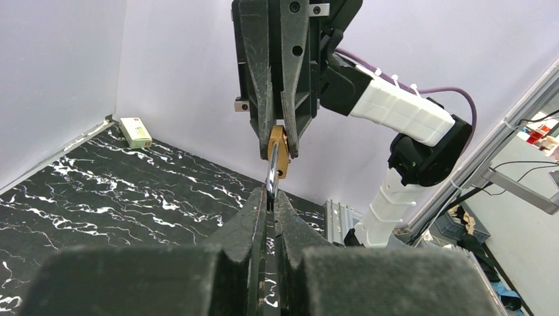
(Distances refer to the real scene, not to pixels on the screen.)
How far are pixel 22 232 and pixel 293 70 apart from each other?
1.960 feet

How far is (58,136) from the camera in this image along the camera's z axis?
0.70m

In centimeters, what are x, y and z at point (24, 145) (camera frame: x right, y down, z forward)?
(-53.5, -3.3, 60.3)

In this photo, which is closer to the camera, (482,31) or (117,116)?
(482,31)

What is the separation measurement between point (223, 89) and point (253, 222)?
763 mm

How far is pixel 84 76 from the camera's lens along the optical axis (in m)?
0.70

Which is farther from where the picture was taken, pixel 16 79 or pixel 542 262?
pixel 542 262

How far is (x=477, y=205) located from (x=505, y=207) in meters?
0.30

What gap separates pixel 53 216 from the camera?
0.56 metres

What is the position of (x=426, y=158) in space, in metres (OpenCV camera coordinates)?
(0.252, -0.004, 0.470)

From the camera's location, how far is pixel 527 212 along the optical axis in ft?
7.86

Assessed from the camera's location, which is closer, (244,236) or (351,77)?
(244,236)

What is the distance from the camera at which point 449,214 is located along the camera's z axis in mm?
2625

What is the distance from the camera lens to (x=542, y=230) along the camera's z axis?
2228mm

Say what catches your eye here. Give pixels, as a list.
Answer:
- silver shackle [271, 172]

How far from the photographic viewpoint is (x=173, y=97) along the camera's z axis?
2.783ft

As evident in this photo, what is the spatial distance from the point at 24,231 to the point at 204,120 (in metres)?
0.50

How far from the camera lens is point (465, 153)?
809 mm
